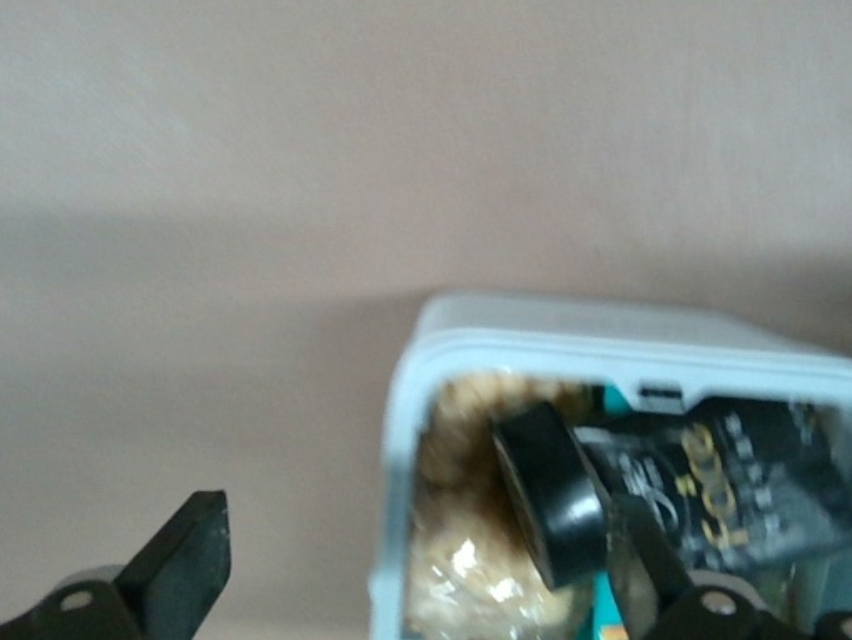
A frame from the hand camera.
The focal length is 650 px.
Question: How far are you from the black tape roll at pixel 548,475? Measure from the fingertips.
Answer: around 4.5 centimeters

